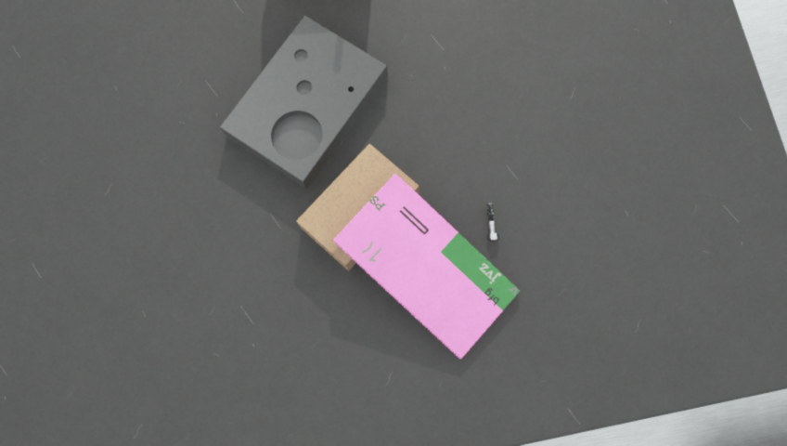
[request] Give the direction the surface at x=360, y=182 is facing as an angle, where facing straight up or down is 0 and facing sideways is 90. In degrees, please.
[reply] 0
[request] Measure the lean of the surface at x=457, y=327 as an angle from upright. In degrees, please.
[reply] 76
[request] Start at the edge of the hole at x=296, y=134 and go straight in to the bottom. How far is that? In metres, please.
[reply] 0.008
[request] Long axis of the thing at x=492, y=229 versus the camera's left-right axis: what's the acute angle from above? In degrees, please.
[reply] 86
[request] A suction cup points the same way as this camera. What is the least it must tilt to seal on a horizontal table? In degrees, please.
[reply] 13
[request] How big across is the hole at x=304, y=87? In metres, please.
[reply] 0.012
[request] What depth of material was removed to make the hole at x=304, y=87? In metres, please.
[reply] 0.004
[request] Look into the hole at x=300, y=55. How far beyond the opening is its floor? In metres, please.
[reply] 0.003
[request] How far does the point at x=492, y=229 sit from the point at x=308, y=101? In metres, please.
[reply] 0.166
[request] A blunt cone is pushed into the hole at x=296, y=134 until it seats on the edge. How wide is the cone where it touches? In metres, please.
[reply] 0.038
